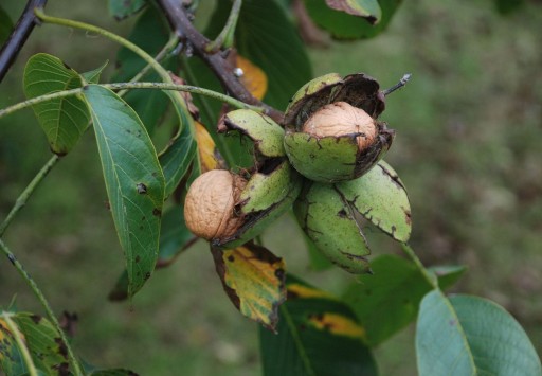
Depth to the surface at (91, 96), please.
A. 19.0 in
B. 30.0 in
A

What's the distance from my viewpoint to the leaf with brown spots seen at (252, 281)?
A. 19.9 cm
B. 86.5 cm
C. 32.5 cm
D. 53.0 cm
D

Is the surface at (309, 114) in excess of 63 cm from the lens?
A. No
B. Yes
A

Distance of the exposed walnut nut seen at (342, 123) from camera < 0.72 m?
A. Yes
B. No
A

